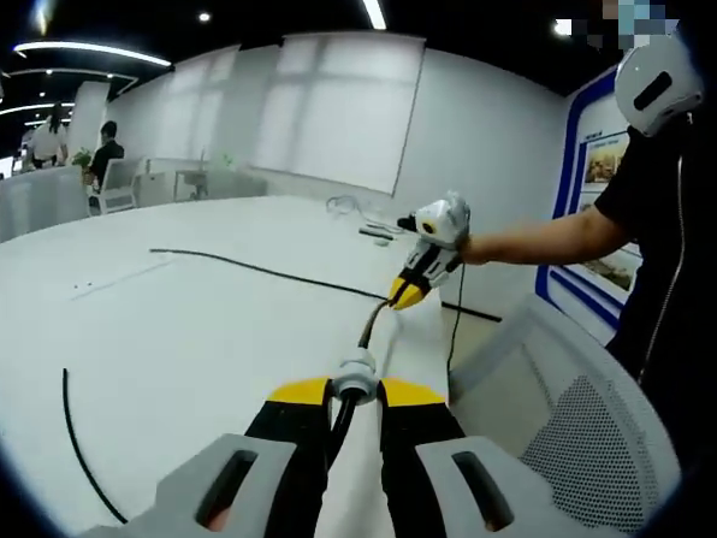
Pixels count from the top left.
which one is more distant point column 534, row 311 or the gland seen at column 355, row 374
point column 534, row 311
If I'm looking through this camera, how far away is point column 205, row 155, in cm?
276.7
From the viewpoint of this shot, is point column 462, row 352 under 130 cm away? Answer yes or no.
No
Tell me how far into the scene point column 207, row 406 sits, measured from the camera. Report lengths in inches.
7.7
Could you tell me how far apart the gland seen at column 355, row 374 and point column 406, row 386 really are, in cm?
2.6
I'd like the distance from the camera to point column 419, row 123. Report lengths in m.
2.136
